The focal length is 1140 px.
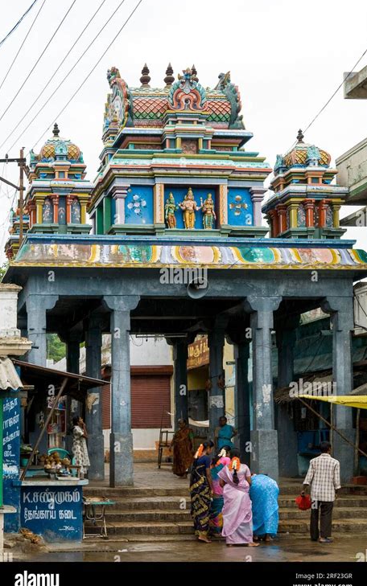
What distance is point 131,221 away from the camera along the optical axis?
25740 mm

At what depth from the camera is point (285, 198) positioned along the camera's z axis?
27.8m

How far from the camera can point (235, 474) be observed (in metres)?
18.8

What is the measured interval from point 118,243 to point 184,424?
633cm

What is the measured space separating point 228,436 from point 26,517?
7.93 m

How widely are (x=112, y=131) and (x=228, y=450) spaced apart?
36.9ft

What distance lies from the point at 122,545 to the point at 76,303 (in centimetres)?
970

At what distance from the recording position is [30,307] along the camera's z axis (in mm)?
23718

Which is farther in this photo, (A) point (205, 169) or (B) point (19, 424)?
(A) point (205, 169)

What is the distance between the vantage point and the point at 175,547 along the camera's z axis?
18.4m

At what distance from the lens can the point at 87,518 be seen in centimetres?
1988

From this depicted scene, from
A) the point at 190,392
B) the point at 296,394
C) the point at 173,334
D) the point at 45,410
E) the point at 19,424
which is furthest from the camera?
the point at 190,392

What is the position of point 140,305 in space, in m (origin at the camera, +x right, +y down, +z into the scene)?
(-1.09, 0.30, 28.70)

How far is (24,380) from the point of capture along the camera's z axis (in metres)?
20.7

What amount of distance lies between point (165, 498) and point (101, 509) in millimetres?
1706

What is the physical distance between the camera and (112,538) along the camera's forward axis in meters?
19.2

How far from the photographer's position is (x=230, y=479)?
1897 cm

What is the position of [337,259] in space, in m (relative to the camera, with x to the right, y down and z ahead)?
(3.34, -0.73, 24.67)

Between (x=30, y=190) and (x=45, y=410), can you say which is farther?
(x=30, y=190)

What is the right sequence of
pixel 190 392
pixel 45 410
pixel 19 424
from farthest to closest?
pixel 190 392 → pixel 45 410 → pixel 19 424

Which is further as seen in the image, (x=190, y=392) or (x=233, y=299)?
(x=190, y=392)

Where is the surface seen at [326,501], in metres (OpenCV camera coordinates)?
(2.33, 3.41, 18.52)

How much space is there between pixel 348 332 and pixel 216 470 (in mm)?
6467
